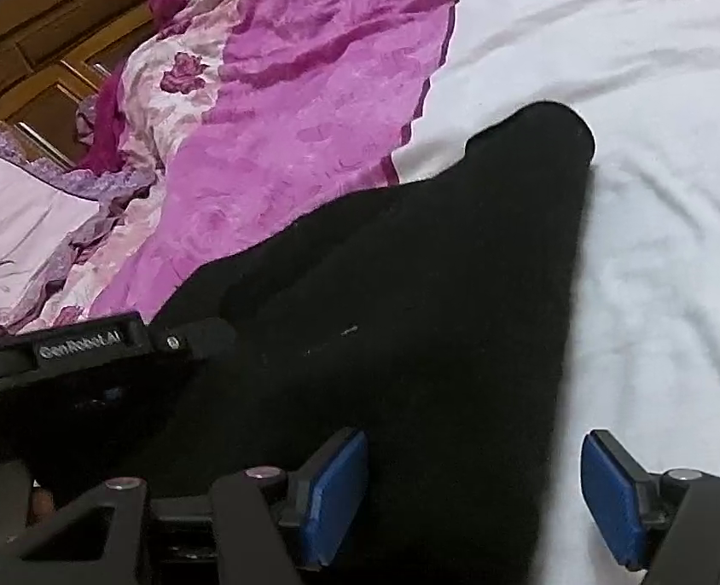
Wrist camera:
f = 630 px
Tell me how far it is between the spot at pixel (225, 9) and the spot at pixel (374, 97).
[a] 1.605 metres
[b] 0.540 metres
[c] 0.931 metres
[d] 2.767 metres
[b] 0.540 metres
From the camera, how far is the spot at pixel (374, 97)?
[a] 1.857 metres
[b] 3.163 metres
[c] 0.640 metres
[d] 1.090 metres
[c] 0.640 metres
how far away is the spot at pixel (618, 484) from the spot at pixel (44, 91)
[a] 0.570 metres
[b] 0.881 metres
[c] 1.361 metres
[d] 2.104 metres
[c] 1.361 metres
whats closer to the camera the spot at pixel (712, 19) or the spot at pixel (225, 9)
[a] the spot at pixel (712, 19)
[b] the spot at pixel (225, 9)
[a] the spot at pixel (712, 19)
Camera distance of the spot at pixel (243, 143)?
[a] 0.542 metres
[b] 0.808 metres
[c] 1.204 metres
[b] 0.808 metres
